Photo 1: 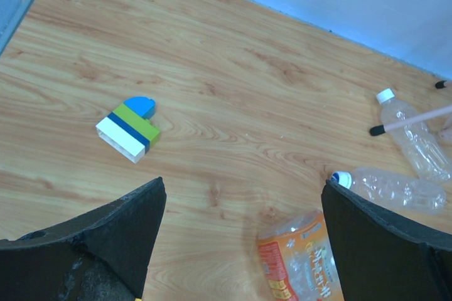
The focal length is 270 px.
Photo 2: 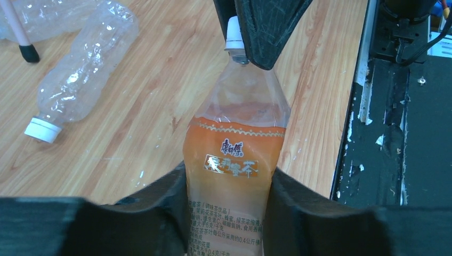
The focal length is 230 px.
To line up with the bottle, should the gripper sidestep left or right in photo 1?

right

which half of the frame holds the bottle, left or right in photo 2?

left

